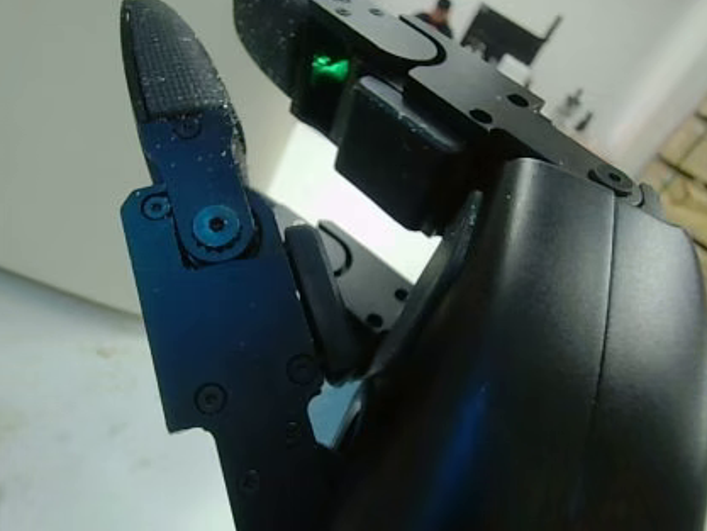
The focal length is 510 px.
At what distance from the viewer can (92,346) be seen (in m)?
0.225

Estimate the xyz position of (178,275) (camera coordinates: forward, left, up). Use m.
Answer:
(0.073, 0.025, -0.001)

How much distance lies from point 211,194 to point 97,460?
15.5 cm

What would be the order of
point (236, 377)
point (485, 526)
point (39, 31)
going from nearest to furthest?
point (485, 526)
point (236, 377)
point (39, 31)

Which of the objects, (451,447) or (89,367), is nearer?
(451,447)

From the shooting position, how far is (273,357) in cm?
7.1

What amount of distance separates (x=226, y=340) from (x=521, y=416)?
0.132 feet

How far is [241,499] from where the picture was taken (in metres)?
0.066

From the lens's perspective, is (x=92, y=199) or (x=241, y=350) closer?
(x=241, y=350)

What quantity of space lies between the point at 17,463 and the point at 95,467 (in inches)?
0.97

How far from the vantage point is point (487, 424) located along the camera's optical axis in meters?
0.051

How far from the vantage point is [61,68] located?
0.192m

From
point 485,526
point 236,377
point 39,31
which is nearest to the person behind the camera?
point 485,526

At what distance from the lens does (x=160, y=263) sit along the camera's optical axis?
73 millimetres

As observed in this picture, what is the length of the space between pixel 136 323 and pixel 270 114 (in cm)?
12.1

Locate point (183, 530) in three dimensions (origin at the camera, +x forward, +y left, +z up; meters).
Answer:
(0.180, 0.061, -0.095)

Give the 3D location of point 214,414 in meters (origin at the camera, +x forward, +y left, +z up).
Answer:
(0.068, 0.019, -0.020)

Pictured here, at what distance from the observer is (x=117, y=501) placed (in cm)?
17.7

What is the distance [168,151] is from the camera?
0.078m

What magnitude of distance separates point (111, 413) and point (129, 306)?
5.3 cm

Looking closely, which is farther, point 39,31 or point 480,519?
point 39,31

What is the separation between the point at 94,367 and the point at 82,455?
0.142ft

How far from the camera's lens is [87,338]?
0.745 feet
